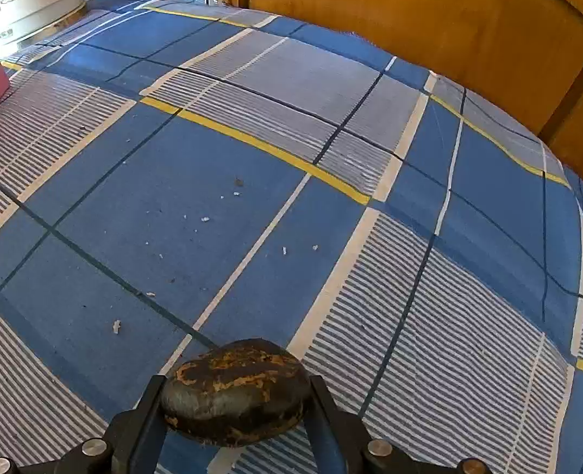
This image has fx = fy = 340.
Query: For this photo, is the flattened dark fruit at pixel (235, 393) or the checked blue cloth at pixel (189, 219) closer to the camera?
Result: the flattened dark fruit
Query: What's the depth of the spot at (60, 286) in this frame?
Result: about 12.6 cm
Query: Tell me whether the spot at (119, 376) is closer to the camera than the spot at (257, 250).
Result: yes
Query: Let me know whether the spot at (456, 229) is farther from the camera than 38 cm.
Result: no
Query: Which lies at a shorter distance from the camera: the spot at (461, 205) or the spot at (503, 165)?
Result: the spot at (461, 205)
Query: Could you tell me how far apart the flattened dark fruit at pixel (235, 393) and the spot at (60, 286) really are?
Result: about 10.0 cm
